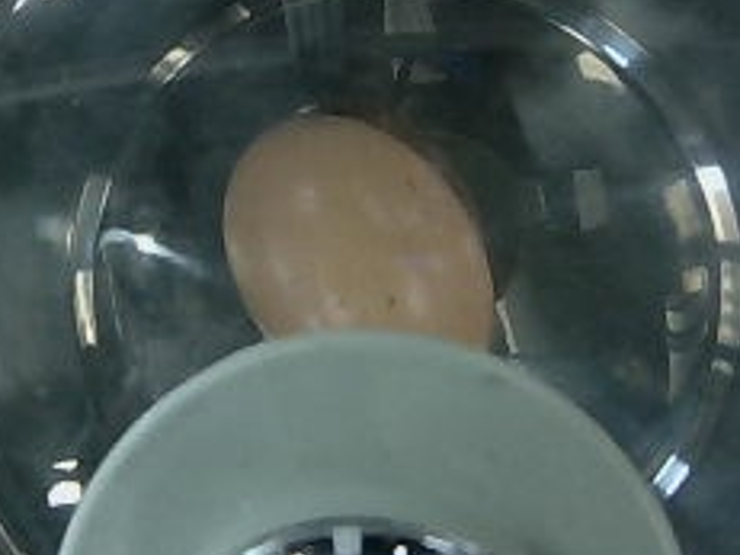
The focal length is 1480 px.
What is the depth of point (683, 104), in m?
0.277
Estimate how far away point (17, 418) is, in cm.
28.7
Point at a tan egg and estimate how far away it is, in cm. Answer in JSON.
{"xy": [347, 232], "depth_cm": 26.6}
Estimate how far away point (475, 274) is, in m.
0.273
